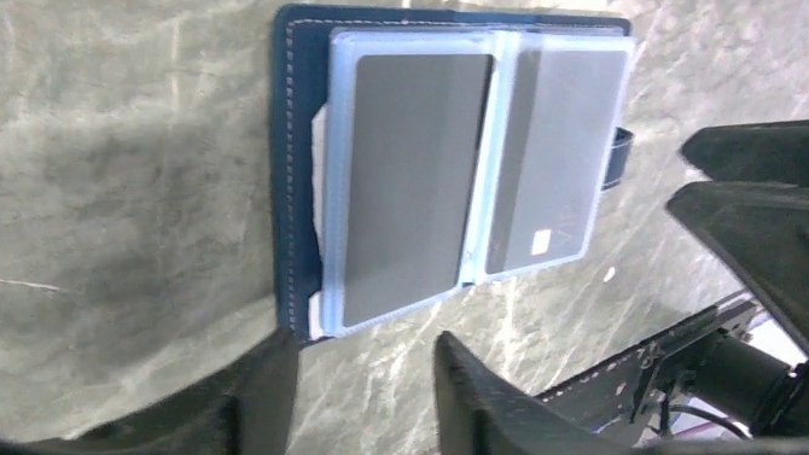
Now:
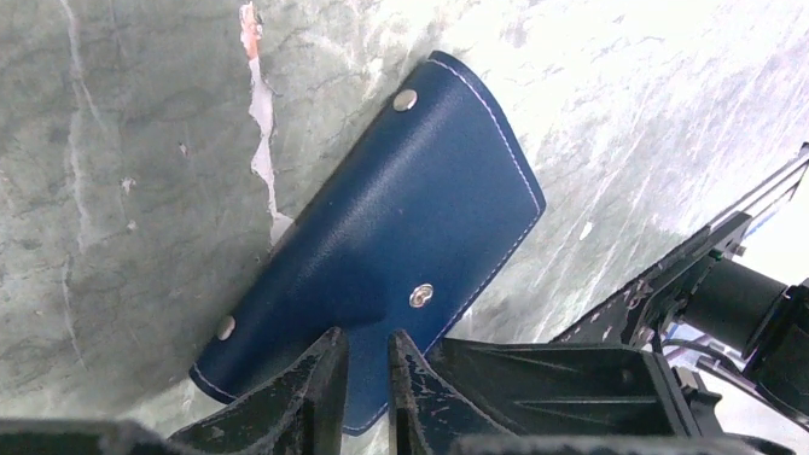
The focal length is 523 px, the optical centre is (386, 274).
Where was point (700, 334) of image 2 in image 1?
[708, 408]
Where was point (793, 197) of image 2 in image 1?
hidden
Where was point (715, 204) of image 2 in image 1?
[723, 285]
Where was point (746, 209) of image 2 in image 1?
[751, 300]
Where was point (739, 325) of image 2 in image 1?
[745, 396]
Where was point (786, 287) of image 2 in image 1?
[789, 365]
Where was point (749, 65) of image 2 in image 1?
hidden
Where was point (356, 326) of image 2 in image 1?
moved
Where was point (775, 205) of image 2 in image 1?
hidden
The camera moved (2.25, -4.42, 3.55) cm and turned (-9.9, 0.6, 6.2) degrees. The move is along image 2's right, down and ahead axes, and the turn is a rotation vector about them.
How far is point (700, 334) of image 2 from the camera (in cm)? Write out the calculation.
Same point in image 1: (708, 408)
Lens distortion: small
With the camera's turn undone = (708, 408) rotated by (9.9, -0.6, -6.2) degrees = (701, 281)
Parallax in y = 281 − 334 = -53 px
Pixels from centre = 281 − 274 = 7 px
Depth = (focal length × move down − pixels from centre × move ahead) / parallax = (523 × (-4.42) − 7 × 3.55) / (-53) = (-2311.66 − 24.85) / (-53) = -2336.51 / (-53) = 44.1 cm
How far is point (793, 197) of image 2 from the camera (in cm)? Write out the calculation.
Same point in image 1: hidden, so can't triangulate
Estimated depth ≈ 61.1 cm
